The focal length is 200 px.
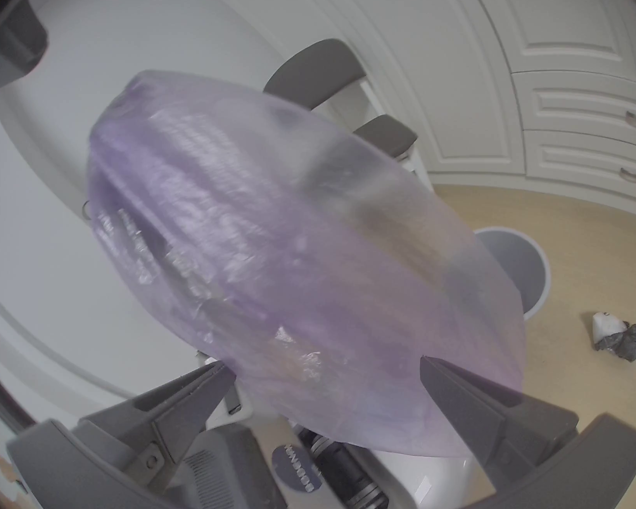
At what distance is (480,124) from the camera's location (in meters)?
0.482

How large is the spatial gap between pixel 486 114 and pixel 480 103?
41mm

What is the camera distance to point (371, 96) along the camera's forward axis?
62.2 cm

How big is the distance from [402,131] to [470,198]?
19.24 inches

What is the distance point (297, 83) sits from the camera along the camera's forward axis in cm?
60.8

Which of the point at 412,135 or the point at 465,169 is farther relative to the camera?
the point at 465,169

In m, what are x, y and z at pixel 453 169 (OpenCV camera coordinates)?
(0.575, -0.368, 0.719)

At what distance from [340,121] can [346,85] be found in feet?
1.002

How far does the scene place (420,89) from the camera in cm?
52.6

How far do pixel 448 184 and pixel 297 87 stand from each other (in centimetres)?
77.4

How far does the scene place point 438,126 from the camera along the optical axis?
1.995 ft

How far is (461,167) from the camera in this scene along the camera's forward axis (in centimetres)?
68.4

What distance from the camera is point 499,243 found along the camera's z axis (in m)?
0.357

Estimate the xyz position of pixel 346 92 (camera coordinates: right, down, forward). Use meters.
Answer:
(0.117, -0.702, 0.726)

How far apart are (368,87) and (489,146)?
1.588 feet

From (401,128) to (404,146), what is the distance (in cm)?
9.8

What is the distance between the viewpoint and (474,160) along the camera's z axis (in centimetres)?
60.9

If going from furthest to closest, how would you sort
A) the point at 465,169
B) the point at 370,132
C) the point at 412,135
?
the point at 465,169 > the point at 370,132 > the point at 412,135

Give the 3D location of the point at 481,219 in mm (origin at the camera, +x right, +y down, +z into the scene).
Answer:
(607, -135, 615)

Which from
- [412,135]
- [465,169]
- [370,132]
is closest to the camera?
[412,135]

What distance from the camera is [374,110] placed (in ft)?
2.396

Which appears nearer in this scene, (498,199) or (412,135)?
(412,135)
